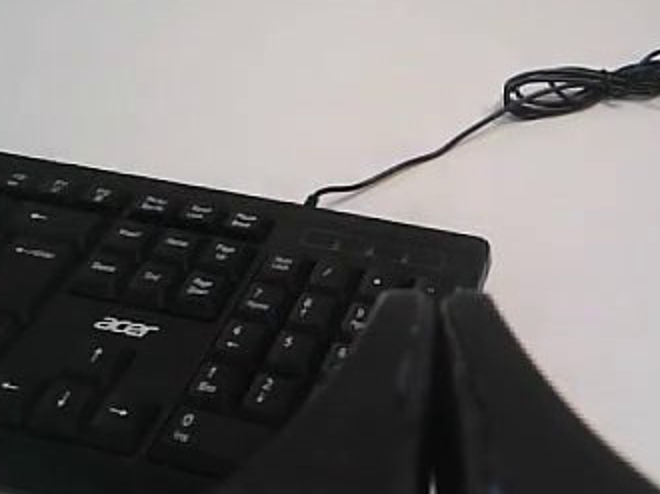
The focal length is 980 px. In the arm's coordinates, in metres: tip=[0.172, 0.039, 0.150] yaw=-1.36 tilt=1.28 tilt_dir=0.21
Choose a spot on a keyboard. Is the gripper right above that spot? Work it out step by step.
Keyboard: at (75, 337)
Where the gripper would land: below the picture
Offset right in the picture ~ -0.119 m
Offset up in the picture ~ 0.158 m
Picture right, in the arm's axes = (cos(yaw), sin(yaw)) = (cos(-1.36), sin(-1.36)) = (0.209, -0.978)
Picture up, in the arm's axes = (-sin(yaw), cos(yaw)) = (0.978, 0.209)
Move = offset right * picture right + offset up * picture up = -0.119 * (0.209, -0.978) + 0.158 * (0.978, 0.209) = (0.130, 0.149) m
Goal = tip + move = (0.172, 0.039) + (0.130, 0.149) = (0.302, 0.188) m
Length of the move = sqrt(0.130**2 + 0.149**2) = 0.198 m
Lined up (within 0.02 m)? 0.198 >= 0.02, so no
